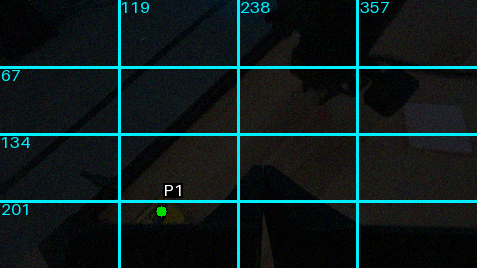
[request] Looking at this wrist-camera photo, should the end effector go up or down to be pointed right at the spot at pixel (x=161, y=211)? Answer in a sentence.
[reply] Camera frame says down.
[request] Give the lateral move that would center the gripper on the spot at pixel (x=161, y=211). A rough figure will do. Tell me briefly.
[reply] 5 inches to the left, roughly.
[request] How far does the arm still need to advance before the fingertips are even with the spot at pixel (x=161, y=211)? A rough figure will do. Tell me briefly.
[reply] 7 inches.
